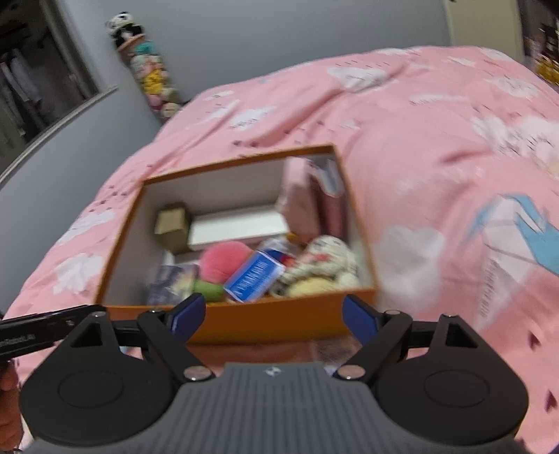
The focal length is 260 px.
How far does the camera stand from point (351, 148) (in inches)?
16.23

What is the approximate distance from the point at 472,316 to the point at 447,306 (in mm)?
27

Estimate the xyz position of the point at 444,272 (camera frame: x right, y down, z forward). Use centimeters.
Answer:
(15.0, 3.5, 19.6)

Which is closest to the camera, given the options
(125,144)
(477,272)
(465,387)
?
(465,387)

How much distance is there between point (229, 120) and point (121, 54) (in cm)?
179.3

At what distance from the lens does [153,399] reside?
1.69 inches

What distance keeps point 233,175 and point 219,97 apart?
0.938 meters

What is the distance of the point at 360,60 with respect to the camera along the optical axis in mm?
760

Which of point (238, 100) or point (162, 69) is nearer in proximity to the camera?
point (238, 100)

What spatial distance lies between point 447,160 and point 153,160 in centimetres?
75.3

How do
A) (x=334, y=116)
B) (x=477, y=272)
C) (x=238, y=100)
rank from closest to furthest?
(x=477, y=272) → (x=334, y=116) → (x=238, y=100)

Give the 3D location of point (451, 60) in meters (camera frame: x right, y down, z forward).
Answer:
(0.738, -0.733, 0.729)

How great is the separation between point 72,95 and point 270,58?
164.5 centimetres

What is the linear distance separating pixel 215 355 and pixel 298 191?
8.74 inches

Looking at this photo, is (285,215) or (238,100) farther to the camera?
(238,100)

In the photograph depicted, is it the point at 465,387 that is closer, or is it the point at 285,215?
the point at 465,387

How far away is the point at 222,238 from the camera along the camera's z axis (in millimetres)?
379

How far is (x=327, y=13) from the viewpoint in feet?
4.513

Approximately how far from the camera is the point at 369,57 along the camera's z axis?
0.830 metres

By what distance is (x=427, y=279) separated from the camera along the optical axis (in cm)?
21.2

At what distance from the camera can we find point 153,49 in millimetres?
1577

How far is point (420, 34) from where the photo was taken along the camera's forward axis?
131.4 cm

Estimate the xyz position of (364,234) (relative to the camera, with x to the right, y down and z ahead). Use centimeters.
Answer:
(8.3, 0.1, 23.6)
